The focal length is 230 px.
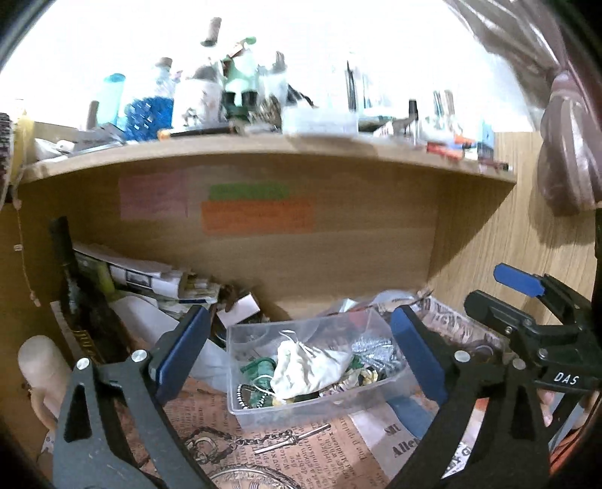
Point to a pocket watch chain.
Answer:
(263, 440)

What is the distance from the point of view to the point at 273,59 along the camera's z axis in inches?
9.50

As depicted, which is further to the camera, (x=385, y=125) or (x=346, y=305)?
(x=346, y=305)

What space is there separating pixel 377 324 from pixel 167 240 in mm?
414

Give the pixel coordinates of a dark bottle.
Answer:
[75, 301]

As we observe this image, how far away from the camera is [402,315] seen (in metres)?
0.102

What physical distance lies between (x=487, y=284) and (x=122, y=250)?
29.13 inches

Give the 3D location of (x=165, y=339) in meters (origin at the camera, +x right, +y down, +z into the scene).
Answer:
(-0.055, 0.039, 0.077)

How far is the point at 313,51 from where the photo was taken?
1.074 ft

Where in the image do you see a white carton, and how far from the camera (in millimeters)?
(150, 282), 272 millimeters

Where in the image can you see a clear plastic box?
(387, 388)

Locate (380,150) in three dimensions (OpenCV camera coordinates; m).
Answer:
(0.077, -0.089, 0.201)

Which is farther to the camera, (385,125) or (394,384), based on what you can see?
(394,384)

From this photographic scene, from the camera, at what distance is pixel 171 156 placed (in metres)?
0.168

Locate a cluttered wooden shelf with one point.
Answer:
(263, 151)

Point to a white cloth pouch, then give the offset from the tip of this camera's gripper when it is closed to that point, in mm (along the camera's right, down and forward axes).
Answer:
[306,369], offset (7, 114, 111)

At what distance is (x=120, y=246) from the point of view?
0.361 meters

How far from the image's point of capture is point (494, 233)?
0.327 metres

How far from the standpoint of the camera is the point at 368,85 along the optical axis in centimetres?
34.4

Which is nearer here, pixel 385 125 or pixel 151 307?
pixel 385 125

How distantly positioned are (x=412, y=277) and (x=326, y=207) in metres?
0.297

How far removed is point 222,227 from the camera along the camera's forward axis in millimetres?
405

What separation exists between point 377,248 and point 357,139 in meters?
0.334
